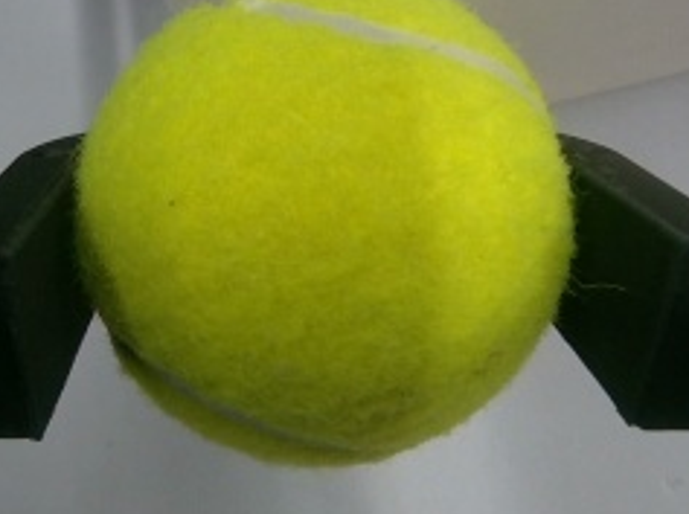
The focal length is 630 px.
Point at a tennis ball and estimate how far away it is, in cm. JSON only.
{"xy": [321, 175], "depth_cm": 6.9}
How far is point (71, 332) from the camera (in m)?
0.087
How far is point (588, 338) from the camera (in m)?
0.088
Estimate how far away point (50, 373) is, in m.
0.080
